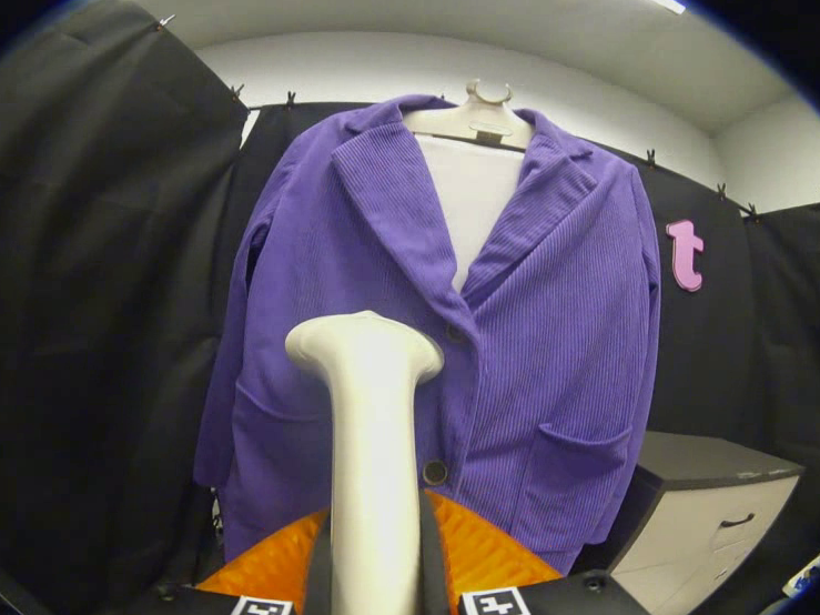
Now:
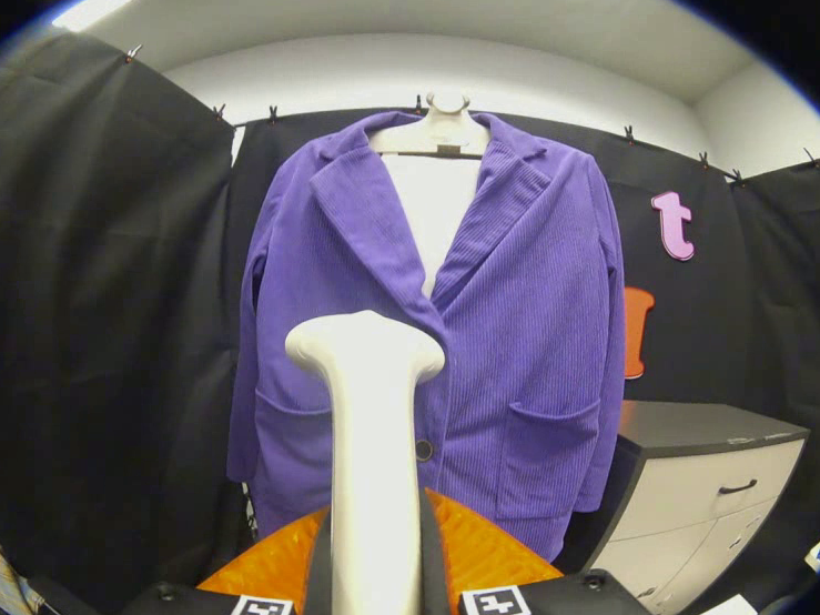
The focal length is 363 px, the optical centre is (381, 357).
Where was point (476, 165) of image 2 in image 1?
[519, 157]
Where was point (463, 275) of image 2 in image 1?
[501, 271]
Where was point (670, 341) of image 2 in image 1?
[669, 369]
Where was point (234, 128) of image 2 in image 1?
[249, 110]
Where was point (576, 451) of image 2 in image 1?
[601, 480]
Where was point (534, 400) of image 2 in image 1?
[565, 421]
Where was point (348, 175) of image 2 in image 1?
[377, 151]
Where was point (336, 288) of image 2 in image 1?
[349, 270]
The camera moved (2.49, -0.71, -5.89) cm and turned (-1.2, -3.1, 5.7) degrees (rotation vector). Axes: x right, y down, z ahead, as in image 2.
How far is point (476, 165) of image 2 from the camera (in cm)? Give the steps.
In image 1: (519, 157)
Lens distortion: too large to triangulate
Depth by eye ~ 34.2 cm
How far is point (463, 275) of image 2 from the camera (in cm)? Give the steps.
In image 1: (501, 271)
Lens distortion: too large to triangulate
Depth by eye ~ 31.9 cm
